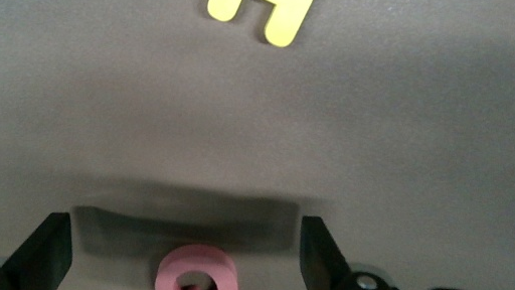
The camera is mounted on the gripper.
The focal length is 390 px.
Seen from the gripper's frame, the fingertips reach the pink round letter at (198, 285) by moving 0.5cm right, 1.9cm down and 0.6cm back.
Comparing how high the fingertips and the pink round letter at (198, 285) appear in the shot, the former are higher.
